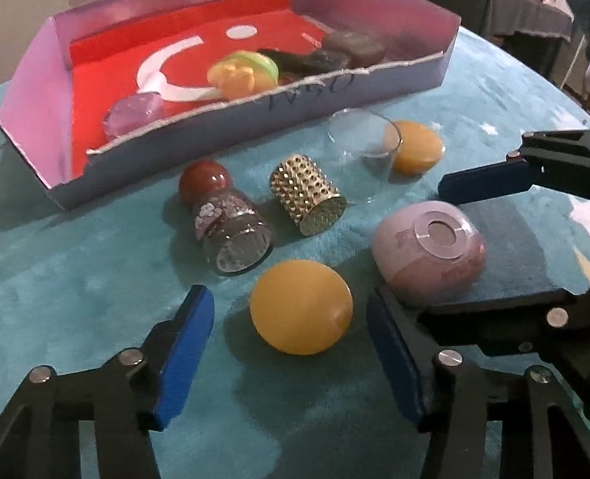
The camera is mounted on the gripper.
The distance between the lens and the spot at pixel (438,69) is 0.22 m.
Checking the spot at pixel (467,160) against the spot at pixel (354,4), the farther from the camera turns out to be the spot at pixel (354,4).
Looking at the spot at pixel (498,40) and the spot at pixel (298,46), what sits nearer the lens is the spot at pixel (298,46).
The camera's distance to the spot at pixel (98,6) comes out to 0.21 m.
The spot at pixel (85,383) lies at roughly 0.06 m from the camera.
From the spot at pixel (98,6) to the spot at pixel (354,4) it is 0.27 m.
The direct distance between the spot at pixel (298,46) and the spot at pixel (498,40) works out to 2.01 m.
